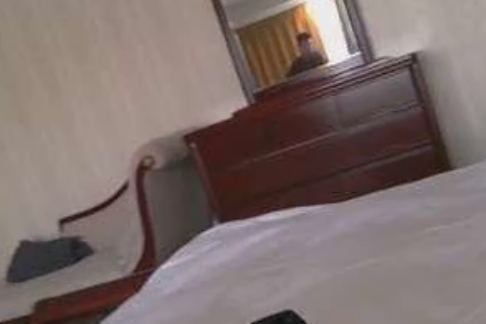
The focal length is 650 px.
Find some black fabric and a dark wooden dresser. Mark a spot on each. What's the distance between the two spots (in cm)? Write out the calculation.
Black fabric: pixel (35, 260), depth ~ 358.4 cm
Dark wooden dresser: pixel (329, 136), depth ~ 285.4 cm
Difference across the image ~ 167.9 cm
Depth difference = 358.4 - 285.4 = 73.0 cm
Total distance = sqrt(difference across the image**2 + depth difference**2) = sqrt(167.9**2 + 73.0**2) = 183.1 cm
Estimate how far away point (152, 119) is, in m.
3.548
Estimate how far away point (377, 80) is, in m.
2.747
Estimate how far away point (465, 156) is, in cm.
315.0
